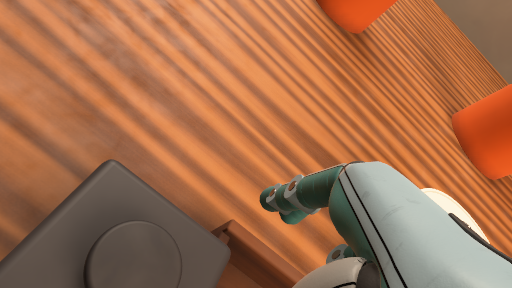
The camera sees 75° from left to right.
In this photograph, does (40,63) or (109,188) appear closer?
(109,188)

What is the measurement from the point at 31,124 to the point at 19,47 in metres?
0.096

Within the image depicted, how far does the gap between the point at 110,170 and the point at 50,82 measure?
0.499 feet

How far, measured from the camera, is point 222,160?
0.453m

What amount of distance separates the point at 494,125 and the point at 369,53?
401 mm

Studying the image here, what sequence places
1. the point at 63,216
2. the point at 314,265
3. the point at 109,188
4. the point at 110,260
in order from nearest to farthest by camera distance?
the point at 110,260
the point at 63,216
the point at 109,188
the point at 314,265

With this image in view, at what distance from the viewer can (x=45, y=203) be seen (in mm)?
310

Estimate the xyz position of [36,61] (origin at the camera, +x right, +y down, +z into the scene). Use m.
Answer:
(-0.241, -0.091, 0.368)

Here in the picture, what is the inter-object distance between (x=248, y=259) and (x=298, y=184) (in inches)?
8.52

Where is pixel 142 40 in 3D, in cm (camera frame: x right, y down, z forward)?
(-15.9, -14.5, 47.0)

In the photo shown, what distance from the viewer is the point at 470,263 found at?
0.244 ft

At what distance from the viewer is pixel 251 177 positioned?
18.44 inches

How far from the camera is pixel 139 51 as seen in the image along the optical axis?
457mm

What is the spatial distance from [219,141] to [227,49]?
189mm

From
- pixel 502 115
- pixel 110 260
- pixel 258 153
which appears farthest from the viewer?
pixel 502 115

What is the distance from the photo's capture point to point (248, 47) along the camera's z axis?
0.608 metres

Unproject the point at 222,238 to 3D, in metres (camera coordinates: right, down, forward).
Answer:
(-0.034, 0.096, 0.341)

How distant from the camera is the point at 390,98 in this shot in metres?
0.862

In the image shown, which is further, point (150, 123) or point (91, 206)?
point (150, 123)

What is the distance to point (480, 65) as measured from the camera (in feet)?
5.476

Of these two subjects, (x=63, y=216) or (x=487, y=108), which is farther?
(x=487, y=108)

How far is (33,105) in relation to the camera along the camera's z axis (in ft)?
1.129

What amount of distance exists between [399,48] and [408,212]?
44.13 inches
